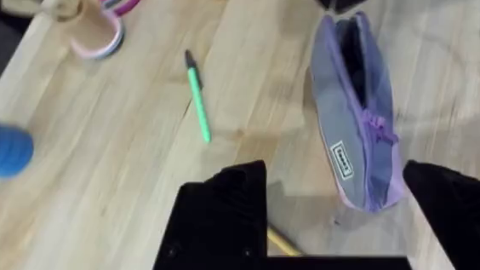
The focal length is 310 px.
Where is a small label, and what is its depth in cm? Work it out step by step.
Pixel: (338, 147)
Opposite edges: (335, 144), (349, 178)
Apparent size = sqrt((349 - 335)**2 + (178 - 144)**2) = 37 px
Real size ~ 3.8 cm
Depth = focal length * real size / apparent size = 310 * 3.8 / 37 = 31.8 cm
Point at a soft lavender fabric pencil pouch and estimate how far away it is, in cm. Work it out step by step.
Pixel: (340, 77)
Opposite edges: (319, 119), (391, 107)
Apparent size = sqrt((391 - 319)**2 + (119 - 107)**2) = 73 px
Real size ~ 7.6 cm
Depth = focal length * real size / apparent size = 310 * 7.6 / 73 = 32.3 cm
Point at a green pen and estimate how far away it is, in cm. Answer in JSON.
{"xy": [191, 63], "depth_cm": 44.1}
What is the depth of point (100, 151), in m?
0.431
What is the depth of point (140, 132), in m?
0.431
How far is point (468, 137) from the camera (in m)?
0.376
